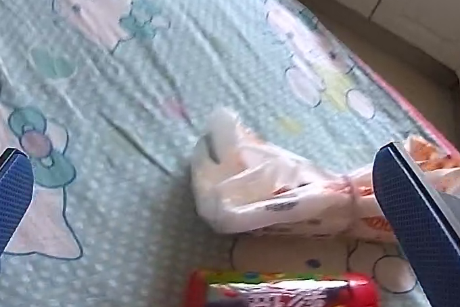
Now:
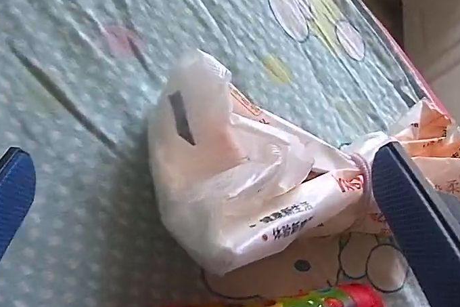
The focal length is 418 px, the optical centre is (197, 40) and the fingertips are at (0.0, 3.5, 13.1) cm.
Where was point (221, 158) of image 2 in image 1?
[235, 170]
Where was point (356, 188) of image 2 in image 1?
[343, 194]
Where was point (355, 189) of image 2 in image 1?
[341, 194]
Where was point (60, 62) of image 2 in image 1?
[133, 121]
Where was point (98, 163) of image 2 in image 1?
[158, 184]
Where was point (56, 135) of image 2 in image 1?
[130, 166]
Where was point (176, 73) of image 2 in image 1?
[206, 122]
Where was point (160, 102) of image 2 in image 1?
[198, 142]
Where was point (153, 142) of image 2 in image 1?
[194, 168]
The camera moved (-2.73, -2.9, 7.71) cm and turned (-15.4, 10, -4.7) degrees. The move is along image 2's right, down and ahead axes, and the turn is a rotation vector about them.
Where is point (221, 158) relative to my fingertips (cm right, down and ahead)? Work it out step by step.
In image 1: (235, 170)
Lens distortion: small
Corrected for the turn = (235, 170) rotated by (15.4, -10, 4.7) degrees = (156, 53)
Parallax in y = 53 - 158 = -105 px
Pixels from centre = 53 - 40 = 13 px
Depth = (focal length · move down - pixels from centre · move ahead) / parallax = (418 · (-2.9) - 13 · 7.71) / (-105) = (-1212.2 - 100.23) / (-105) = -1312.43 / (-105) = 12.5 cm
Right of the camera = (x - centre x) · depth / focal length = (221 - 197) · 12.5 / 418 = 0.7 cm
Down from the camera = (y - centre y) · depth / focal length = (158 - 40) · 12.5 / 418 = 3.5 cm
Offset = (right, down, depth) - fingertips = (0.7, 3.5, 12.5) - (0.0, 3.5, 13.1) = (0.7, 0.0, -0.6) cm
Between the fingers? yes
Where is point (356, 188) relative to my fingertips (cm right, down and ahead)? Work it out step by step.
In image 1: (343, 194)
Lens distortion: large, but it mostly cancels out here
Corrected for the turn = (343, 194) rotated by (15.4, -10, 4.7) degrees = (251, 79)
Parallax in y = 79 - 188 = -109 px
Pixels from centre = 79 - 40 = 39 px
Depth = (focal length · move down - pixels from centre · move ahead) / parallax = (418 · (-2.9) - 39 · 7.71) / (-109) = (-1212.2 - 300.69) / (-109) = -1512.89 / (-109) = 13.9 cm
Right of the camera ≈ 5.9 cm
Down from the camera ≈ 5.4 cm
Offset = (right, down, depth) - fingertips = (5.9, 5.4, 13.9) - (0.0, 3.5, 13.1) = (5.9, 1.9, 0.8) cm
Between the fingers? no
